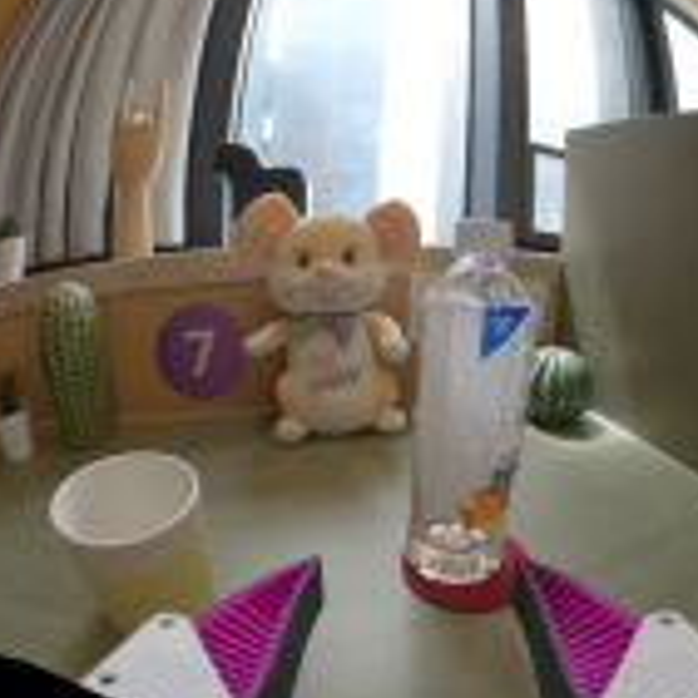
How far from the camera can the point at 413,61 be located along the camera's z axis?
1.06m

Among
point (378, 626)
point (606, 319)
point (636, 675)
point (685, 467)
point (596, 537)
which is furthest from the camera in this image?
point (606, 319)

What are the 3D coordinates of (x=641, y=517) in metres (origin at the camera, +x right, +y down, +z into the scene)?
(0.244, 0.139, 0.284)

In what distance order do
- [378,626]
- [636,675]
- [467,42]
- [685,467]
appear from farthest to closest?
[467,42] → [685,467] → [378,626] → [636,675]

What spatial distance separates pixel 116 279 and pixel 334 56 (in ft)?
3.05

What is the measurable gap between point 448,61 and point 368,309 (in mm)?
1029

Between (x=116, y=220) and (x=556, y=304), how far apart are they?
651mm

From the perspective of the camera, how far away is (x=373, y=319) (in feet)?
1.55

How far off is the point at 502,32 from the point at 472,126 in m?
0.33

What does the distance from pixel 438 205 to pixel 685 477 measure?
3.363 feet

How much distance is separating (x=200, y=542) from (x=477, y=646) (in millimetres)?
163

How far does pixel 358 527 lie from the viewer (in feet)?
1.02

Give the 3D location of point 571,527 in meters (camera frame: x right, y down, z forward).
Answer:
(0.174, 0.139, 0.288)

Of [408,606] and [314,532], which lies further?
[314,532]

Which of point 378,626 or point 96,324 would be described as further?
point 96,324

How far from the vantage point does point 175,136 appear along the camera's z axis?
0.75m

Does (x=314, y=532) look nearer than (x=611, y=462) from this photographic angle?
Yes

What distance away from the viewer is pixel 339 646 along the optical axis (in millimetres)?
199

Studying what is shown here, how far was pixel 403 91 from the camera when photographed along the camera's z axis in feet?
3.54

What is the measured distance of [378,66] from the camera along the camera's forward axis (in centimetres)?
104.2

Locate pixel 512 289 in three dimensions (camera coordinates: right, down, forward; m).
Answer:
(0.080, -0.031, 0.203)

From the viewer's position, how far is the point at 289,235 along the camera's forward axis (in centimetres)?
43.7

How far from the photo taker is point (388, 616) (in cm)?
22.0
